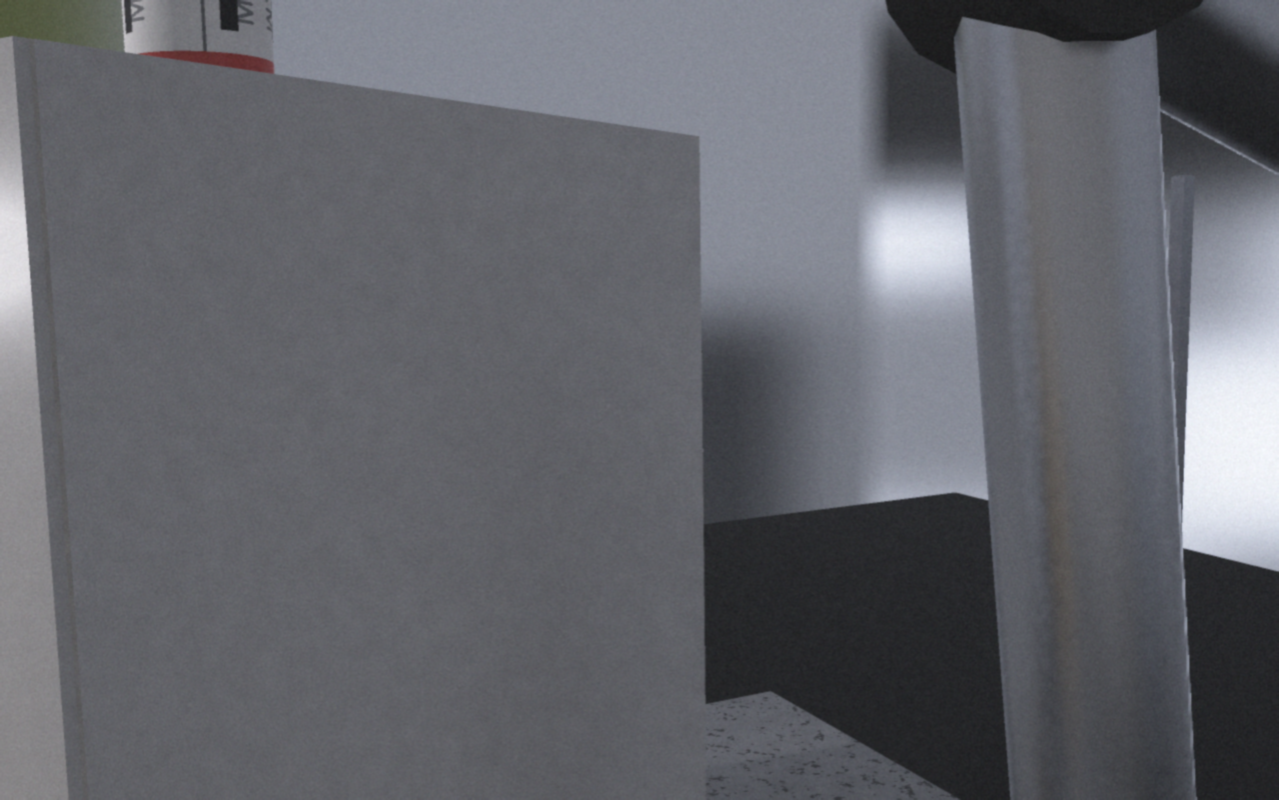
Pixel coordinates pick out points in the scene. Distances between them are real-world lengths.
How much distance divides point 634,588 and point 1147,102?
1.571 ft

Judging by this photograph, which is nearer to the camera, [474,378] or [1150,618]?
[1150,618]

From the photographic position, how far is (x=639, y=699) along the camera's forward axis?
0.845m

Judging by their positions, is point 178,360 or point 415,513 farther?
point 415,513

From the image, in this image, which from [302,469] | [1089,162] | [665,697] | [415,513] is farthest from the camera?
[665,697]

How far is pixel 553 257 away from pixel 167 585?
31.0 centimetres

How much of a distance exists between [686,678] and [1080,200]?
0.534m

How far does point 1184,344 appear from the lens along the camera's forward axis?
2666 millimetres

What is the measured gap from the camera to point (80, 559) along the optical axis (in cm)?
48.3

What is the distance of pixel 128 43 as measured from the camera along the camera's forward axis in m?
0.586

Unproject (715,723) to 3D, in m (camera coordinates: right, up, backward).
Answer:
(0.073, -0.310, -1.176)

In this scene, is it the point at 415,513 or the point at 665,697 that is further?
the point at 665,697

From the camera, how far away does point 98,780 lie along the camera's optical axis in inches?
19.46

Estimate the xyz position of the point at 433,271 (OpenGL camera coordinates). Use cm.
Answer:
(-10.9, 6.8, -64.7)

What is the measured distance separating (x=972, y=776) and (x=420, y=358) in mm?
2833

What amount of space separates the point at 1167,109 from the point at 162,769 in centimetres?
52.3

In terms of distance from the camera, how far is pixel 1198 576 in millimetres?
4975

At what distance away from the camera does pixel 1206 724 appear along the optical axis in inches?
135.24

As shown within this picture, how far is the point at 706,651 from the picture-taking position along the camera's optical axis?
162.82 inches

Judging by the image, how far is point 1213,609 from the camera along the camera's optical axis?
4520 millimetres

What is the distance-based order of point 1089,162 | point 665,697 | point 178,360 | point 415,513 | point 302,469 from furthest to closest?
point 665,697 > point 415,513 > point 302,469 > point 178,360 > point 1089,162

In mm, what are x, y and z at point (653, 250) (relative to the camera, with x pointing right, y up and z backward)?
(10, 101, -831)

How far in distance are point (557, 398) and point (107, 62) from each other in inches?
13.18
